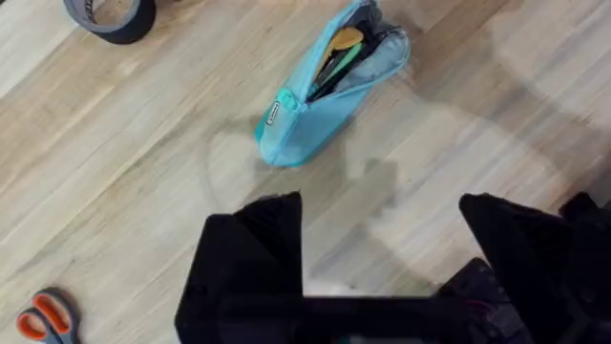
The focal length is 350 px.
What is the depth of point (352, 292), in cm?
50.4
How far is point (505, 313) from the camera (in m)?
0.501
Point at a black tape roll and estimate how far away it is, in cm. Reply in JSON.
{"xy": [124, 32], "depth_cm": 43.6}
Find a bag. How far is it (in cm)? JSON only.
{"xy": [300, 123], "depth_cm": 39.4}
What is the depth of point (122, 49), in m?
0.470
